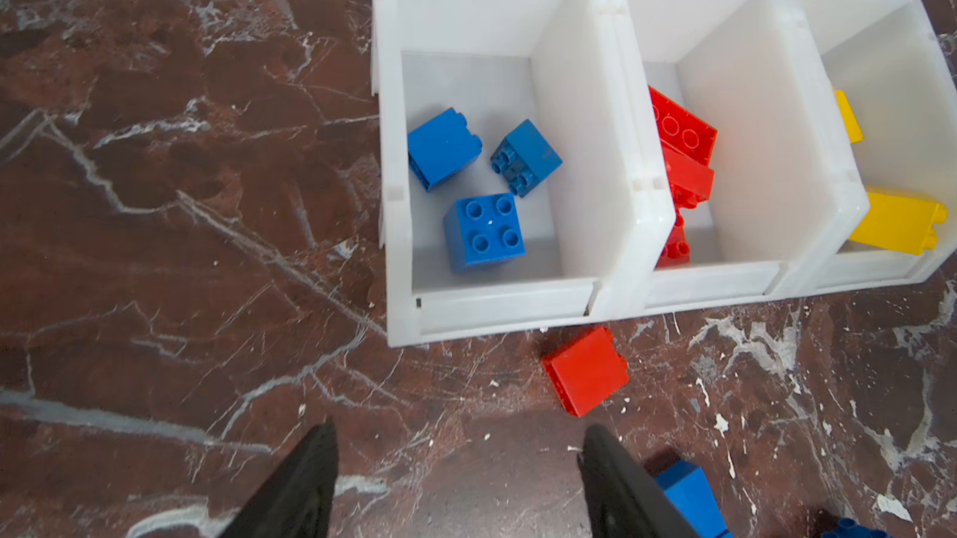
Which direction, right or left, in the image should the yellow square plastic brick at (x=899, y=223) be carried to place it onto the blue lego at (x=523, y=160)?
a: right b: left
b
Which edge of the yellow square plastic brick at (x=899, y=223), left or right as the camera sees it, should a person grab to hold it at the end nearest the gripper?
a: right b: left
b
